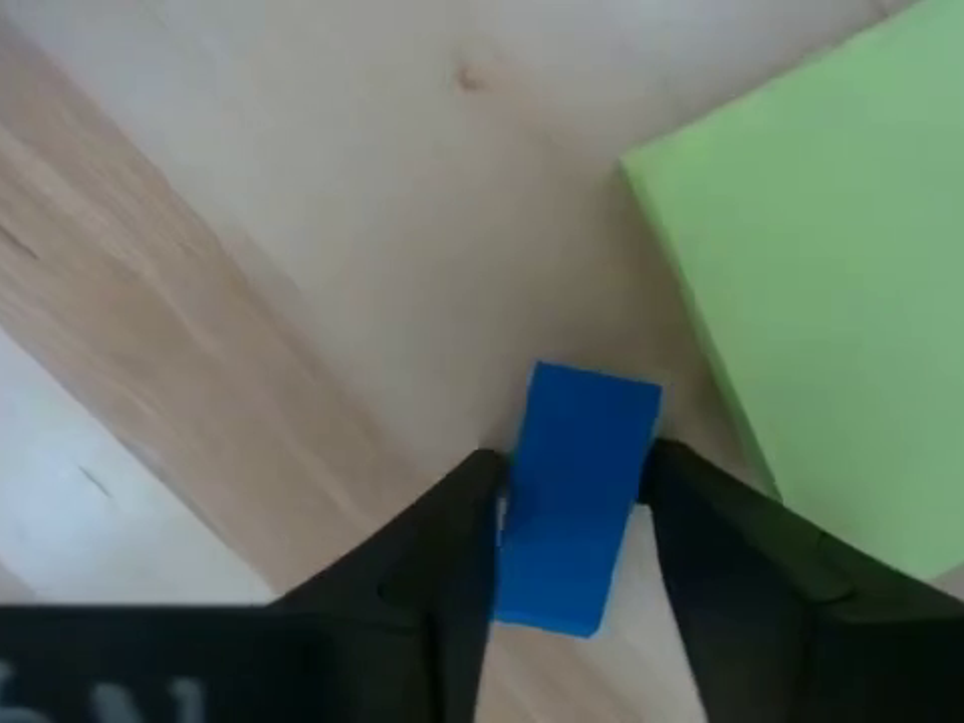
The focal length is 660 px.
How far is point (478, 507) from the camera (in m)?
0.081
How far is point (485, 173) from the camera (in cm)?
8.6
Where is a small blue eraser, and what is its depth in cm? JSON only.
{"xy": [575, 472], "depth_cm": 9.4}
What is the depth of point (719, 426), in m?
0.096
